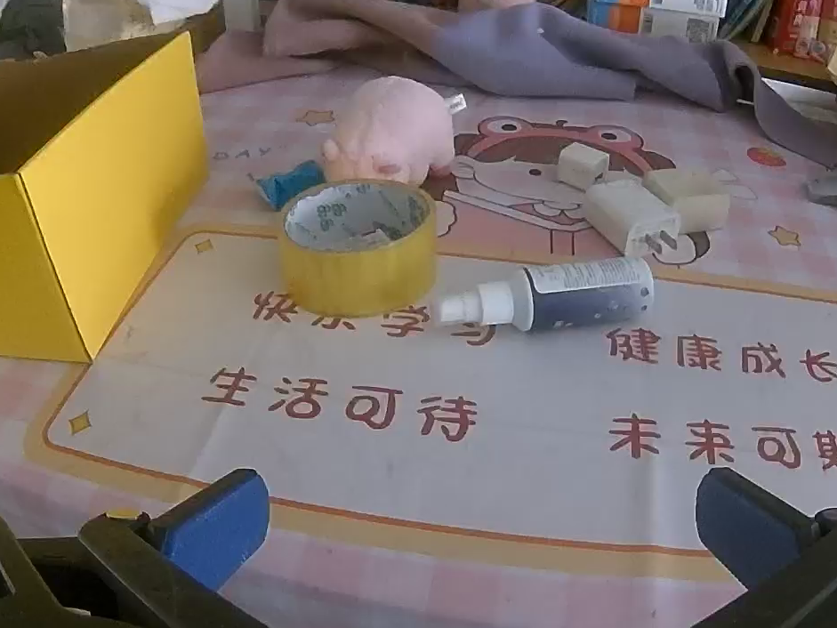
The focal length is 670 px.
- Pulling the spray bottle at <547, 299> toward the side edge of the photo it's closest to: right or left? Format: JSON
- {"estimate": "right"}
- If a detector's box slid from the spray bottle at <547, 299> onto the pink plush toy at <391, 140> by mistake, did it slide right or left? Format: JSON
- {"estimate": "left"}
